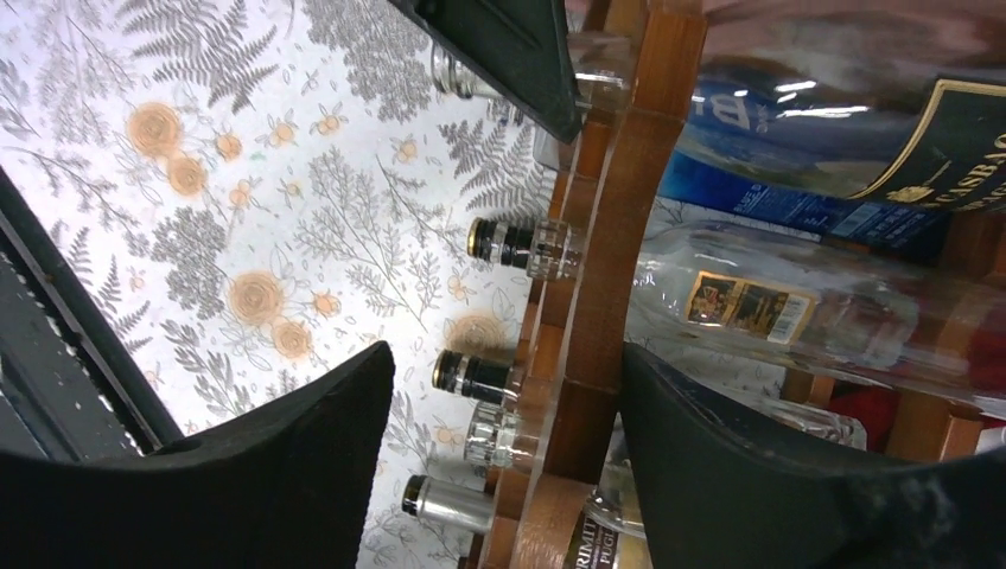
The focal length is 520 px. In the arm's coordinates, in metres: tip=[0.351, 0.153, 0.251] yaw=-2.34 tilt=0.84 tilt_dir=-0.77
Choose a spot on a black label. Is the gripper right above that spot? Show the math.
Black label: pixel (944, 174)
Where the gripper would land: (508, 303)
Gap right in the image ≈ 0.172 m
Gap up in the image ≈ 0.061 m
Image right, in the arm's axes = (cos(yaw), sin(yaw)) = (cos(-2.34), sin(-2.34)) = (-0.696, -0.718)
Image up, in the arm's axes = (-sin(yaw), cos(yaw)) = (0.718, -0.696)
Move = gap right × image right + gap up × image up = 0.172 × (-0.696, -0.718) + 0.061 × (0.718, -0.696) = (-0.076, -0.166) m
New position = tip + move = (0.351, 0.153) + (-0.076, -0.166) = (0.275, -0.013) m
Length of the move = √((-0.076)² + (-0.166)²) = 0.183 m
Lined up (within 0.02 m)? 0.183 ≥ 0.02, so no
